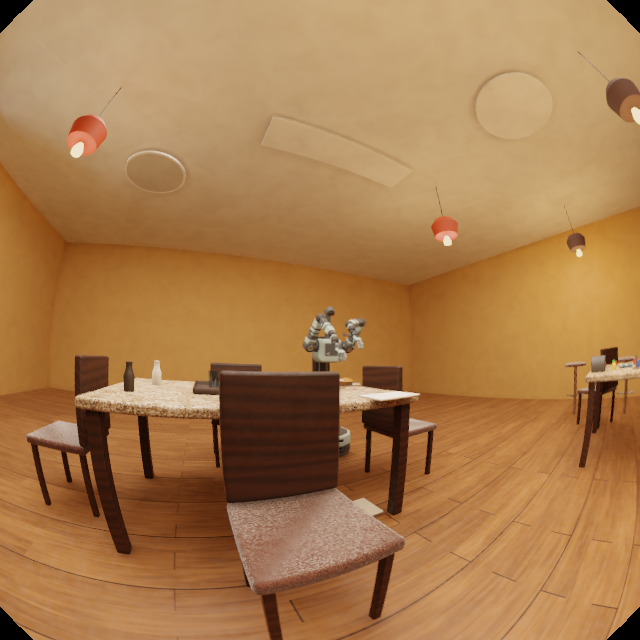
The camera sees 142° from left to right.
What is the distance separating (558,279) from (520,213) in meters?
1.722

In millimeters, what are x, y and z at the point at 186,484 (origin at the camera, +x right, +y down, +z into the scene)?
(-980, 1207, 1456)

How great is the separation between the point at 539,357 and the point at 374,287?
185.78 inches

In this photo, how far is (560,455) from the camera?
136.8cm

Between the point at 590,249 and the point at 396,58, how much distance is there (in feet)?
15.964

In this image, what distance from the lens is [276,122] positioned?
2050 millimetres

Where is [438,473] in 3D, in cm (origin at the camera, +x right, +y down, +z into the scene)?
(97.5, 126.3, 171.6)

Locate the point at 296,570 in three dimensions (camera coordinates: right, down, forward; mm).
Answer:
(-55, 591, 405)

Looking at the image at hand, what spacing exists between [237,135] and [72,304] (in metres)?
5.018

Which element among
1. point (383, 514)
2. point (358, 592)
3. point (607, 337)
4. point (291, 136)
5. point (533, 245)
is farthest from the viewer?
point (533, 245)

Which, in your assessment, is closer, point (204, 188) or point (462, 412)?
point (204, 188)

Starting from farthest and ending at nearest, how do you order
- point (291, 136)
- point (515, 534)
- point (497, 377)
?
point (497, 377)
point (291, 136)
point (515, 534)

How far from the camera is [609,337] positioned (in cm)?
251.3

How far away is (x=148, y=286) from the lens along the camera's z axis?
183.48 inches

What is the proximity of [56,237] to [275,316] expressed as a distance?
5544mm

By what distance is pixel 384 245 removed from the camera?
200.39 inches

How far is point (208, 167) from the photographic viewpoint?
268.9cm

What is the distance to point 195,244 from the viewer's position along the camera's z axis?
16.056ft

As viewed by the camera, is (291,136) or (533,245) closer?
(291,136)

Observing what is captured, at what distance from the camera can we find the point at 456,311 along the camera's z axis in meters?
6.096

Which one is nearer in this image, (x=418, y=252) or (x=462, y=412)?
(x=462, y=412)

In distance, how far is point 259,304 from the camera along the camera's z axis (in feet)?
18.735

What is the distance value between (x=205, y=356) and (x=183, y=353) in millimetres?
481
